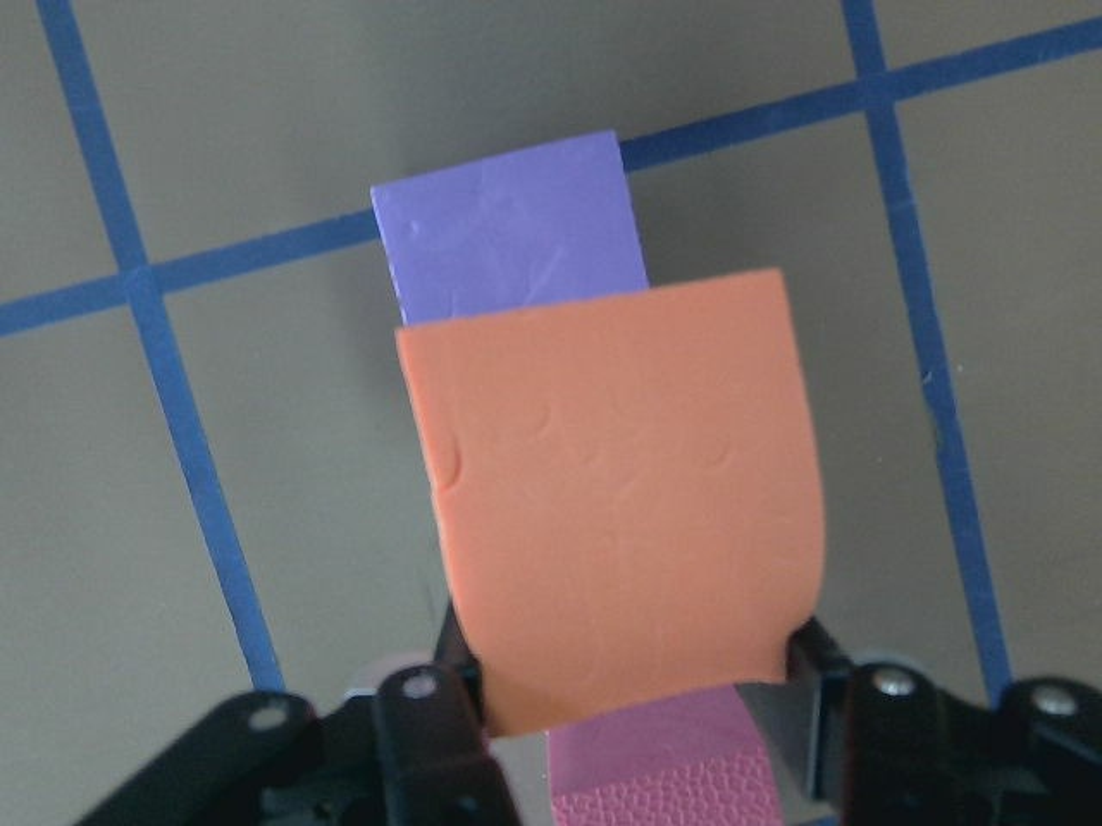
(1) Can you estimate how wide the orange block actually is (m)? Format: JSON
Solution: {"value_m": 0.059}
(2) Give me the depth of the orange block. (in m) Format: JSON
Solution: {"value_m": 0.125}
